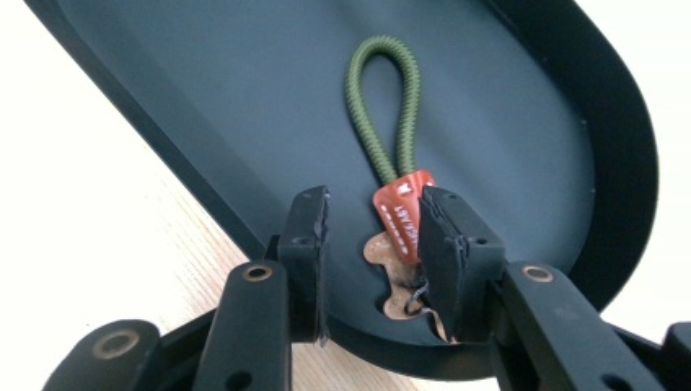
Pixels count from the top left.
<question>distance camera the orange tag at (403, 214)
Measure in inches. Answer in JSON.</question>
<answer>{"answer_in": 5.4}</answer>
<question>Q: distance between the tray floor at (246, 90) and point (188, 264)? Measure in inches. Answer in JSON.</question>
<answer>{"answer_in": 3.1}</answer>
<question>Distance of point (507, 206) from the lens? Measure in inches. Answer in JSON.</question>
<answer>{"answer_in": 6.1}</answer>
